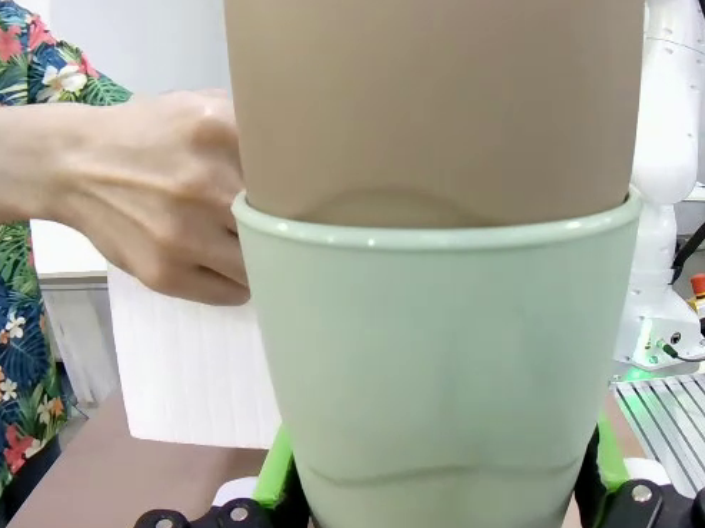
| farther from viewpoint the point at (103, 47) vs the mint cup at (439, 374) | point at (103, 47) |
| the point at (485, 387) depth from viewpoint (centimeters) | 7.5 |
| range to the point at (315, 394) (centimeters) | 8.5 |
